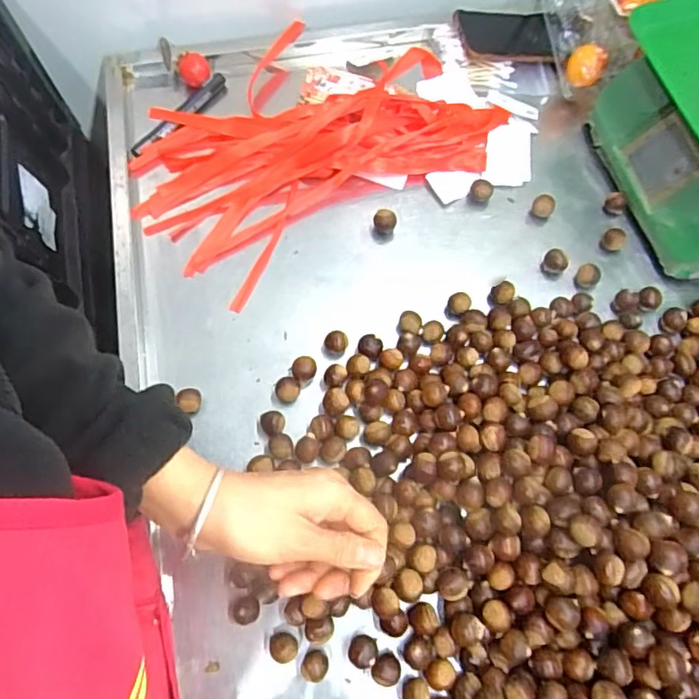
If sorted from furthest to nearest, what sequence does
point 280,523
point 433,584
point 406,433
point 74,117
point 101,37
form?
1. point 74,117
2. point 101,37
3. point 406,433
4. point 433,584
5. point 280,523

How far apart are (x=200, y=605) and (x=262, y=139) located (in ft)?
1.51

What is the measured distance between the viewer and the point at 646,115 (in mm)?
561

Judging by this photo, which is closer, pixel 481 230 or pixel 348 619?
pixel 348 619

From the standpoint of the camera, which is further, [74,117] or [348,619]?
[74,117]

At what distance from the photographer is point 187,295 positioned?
1.812 ft

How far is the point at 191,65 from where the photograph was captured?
0.62 m

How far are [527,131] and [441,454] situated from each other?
380 mm

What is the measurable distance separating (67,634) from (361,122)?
524mm

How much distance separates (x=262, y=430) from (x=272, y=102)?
0.42 metres

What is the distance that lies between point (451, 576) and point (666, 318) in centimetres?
32.7

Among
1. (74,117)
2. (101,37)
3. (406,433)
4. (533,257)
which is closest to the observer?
(406,433)

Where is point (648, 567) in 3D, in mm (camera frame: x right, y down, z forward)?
(220, 161, 407)

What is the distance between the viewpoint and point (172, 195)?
1.927 ft

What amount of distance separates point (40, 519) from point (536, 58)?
0.68 meters

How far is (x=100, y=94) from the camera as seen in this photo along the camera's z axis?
69.2 centimetres

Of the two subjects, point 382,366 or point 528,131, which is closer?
point 382,366

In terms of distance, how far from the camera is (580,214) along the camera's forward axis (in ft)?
1.93

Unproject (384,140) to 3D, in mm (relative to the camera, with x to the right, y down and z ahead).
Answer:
(37, -222, 585)

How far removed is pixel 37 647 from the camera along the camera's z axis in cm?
18.8

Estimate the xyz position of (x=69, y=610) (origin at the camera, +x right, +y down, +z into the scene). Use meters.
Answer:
(-0.104, 0.097, 0.205)

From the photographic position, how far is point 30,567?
19.0cm

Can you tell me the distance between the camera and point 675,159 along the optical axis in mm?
547
